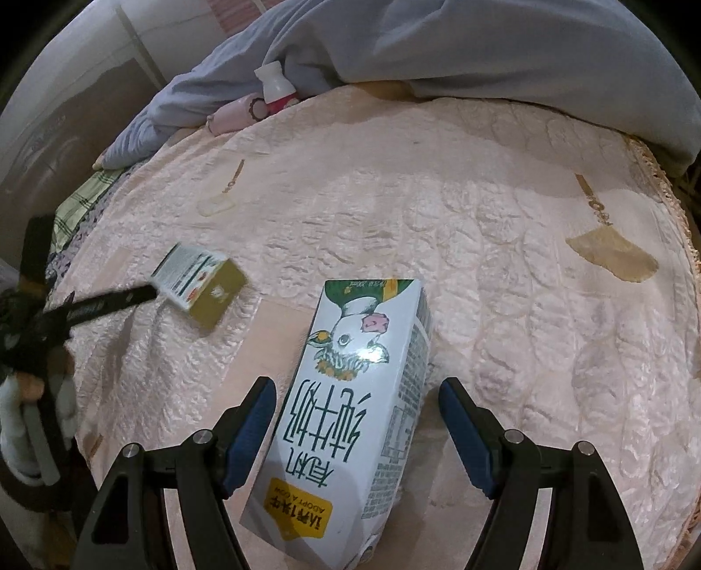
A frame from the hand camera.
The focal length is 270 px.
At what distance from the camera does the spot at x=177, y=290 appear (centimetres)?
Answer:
Roughly 17.9 centimetres.
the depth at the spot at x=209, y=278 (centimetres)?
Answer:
Its depth is about 17.5 centimetres.
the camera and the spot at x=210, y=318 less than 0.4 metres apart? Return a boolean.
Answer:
True
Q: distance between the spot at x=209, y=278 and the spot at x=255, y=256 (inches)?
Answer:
Best guess: 1.9 inches.
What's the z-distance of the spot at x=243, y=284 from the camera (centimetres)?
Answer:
19.8 centimetres or so.
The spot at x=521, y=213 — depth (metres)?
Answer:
Depth: 0.150 metres.
